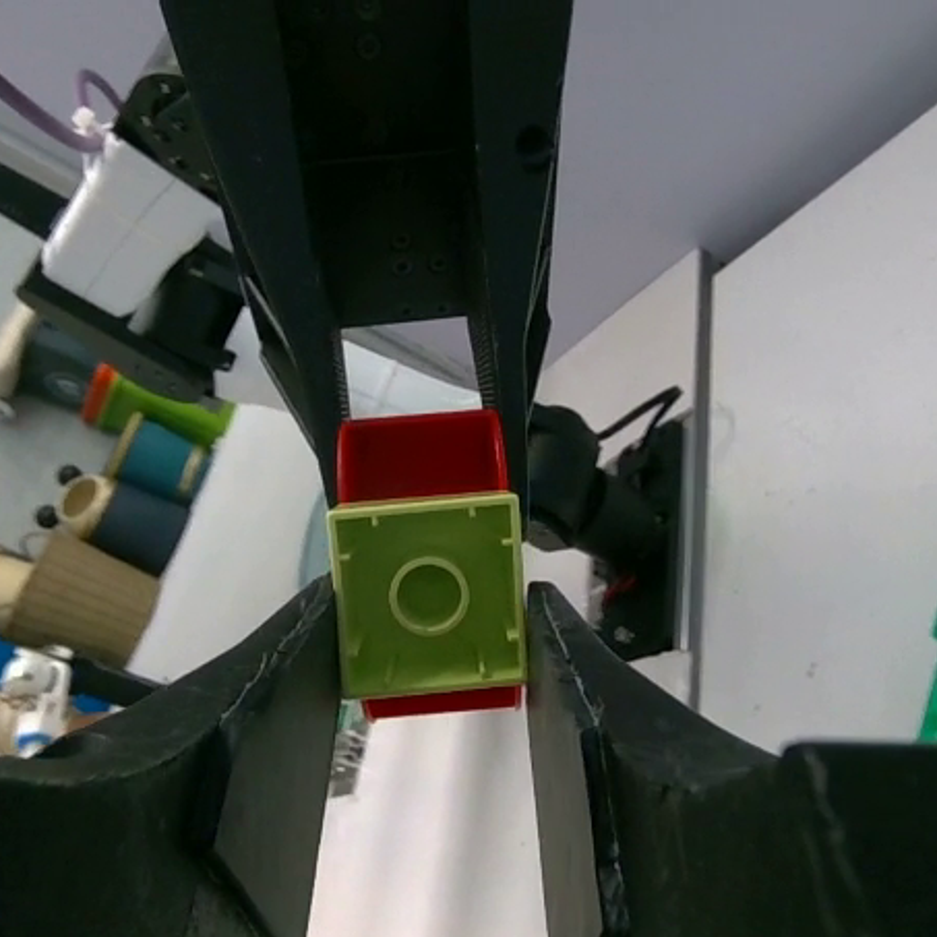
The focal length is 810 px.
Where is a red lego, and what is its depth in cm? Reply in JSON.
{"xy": [418, 445], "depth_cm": 16.3}
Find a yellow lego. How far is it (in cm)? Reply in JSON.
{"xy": [429, 596], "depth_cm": 14.0}
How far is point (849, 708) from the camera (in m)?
0.420
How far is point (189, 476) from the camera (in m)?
2.410
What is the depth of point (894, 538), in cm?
44.1
